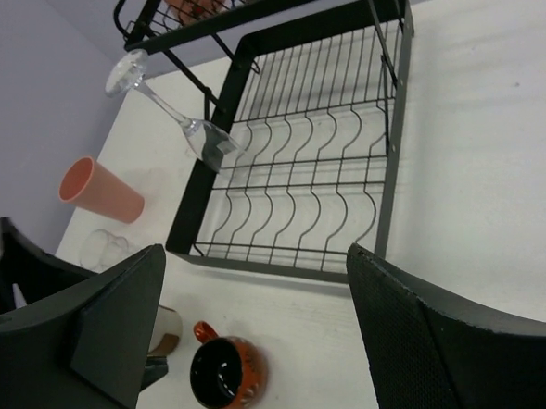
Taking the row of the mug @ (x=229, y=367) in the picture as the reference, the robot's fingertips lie above it.
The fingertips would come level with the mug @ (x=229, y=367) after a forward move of 0.043 meters.
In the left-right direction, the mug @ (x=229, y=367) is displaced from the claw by 0.031 meters left.
